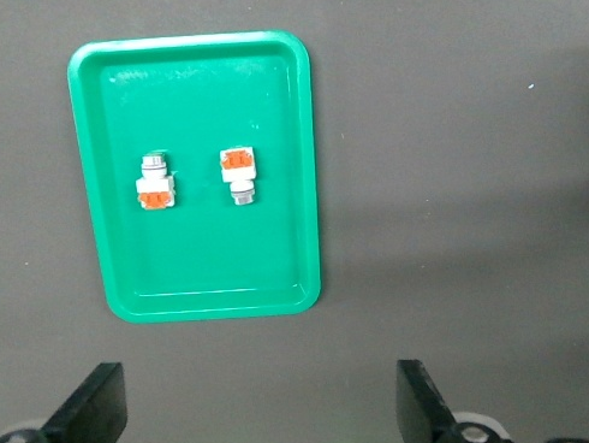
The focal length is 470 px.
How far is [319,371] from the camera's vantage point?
63.5 centimetres

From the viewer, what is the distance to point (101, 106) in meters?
0.531

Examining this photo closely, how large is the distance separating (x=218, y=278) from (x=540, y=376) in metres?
0.463

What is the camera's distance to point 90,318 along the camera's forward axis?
23.91 inches

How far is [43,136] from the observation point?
0.543 m

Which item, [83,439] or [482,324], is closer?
[83,439]

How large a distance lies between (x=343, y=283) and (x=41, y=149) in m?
0.402

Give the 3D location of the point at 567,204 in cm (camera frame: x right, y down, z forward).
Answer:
(34.2, -2.2, 57.9)

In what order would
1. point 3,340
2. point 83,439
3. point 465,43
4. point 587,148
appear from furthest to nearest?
point 3,340 → point 587,148 → point 465,43 → point 83,439

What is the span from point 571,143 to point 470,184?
129 millimetres

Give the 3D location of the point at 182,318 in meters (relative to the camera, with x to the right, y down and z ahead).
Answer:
(-0.141, 0.121, 0.583)

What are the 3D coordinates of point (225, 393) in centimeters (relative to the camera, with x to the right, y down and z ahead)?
(-9.5, 23.5, 64.2)

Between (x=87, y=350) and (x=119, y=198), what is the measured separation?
219mm

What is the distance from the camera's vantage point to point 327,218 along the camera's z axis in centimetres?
57.8

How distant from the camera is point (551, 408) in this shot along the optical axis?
2.166 ft

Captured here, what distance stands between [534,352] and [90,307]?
0.597 metres

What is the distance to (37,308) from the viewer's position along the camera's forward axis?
1.975 feet

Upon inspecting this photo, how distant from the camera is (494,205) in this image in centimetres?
57.8

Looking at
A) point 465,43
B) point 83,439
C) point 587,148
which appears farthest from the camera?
point 587,148

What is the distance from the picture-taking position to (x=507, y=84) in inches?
21.21

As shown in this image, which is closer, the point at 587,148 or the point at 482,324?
the point at 587,148

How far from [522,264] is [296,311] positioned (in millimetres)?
297

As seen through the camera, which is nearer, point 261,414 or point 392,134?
point 392,134
